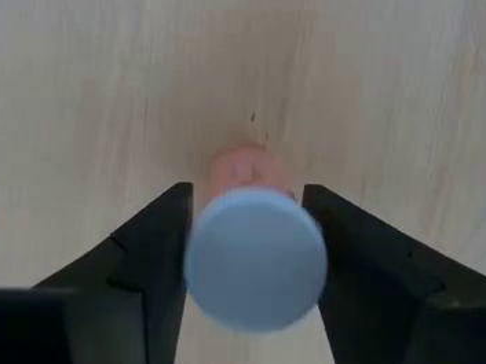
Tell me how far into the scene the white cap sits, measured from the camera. Roughly 0.078 m from the viewpoint.
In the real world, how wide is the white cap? The white cap: about 0.025 m.
